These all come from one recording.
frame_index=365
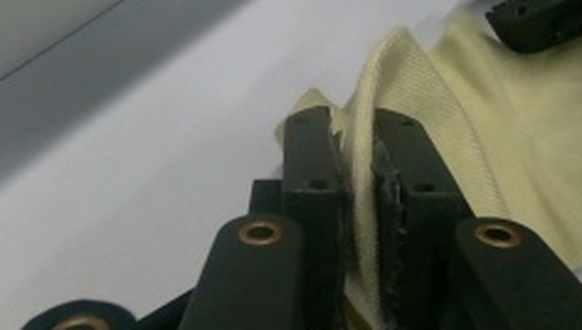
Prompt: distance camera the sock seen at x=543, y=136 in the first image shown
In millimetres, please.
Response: 176 mm

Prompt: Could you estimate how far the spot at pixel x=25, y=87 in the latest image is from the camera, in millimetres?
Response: 176 mm

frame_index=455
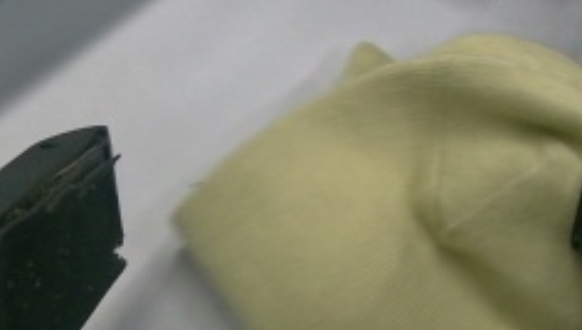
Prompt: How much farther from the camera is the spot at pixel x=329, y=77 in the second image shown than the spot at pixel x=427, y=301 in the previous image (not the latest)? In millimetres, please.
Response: 65 mm

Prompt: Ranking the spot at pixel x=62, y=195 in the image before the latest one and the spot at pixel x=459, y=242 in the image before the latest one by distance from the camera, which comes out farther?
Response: the spot at pixel x=62, y=195 in the image before the latest one

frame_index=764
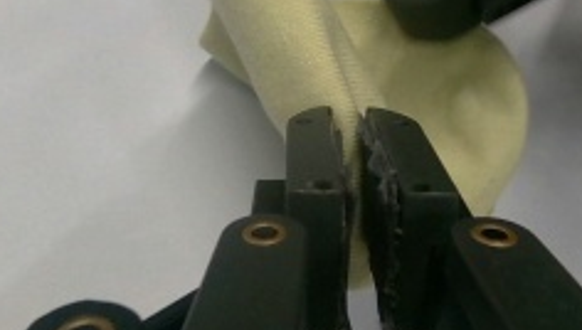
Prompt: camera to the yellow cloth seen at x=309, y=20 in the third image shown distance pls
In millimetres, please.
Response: 107 mm

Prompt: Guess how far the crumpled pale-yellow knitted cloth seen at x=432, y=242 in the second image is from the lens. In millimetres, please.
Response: 98 mm

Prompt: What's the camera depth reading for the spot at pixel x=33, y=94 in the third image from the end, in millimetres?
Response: 175 mm

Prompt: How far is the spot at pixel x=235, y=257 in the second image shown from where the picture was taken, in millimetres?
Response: 98 mm

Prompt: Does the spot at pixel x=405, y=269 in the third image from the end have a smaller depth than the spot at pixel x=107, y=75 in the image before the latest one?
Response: yes

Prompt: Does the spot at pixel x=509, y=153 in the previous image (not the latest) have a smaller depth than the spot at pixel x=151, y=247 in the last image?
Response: yes

